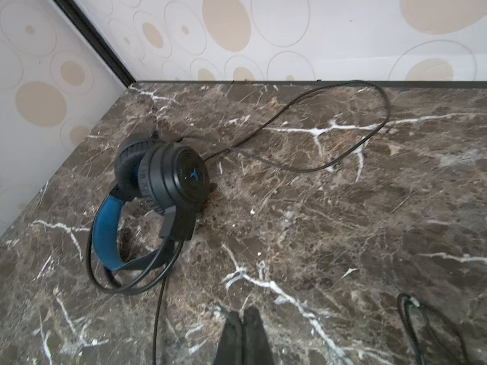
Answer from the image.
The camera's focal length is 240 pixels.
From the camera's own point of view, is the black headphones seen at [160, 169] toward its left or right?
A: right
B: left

B: left

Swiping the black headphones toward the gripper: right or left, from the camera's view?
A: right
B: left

A: right

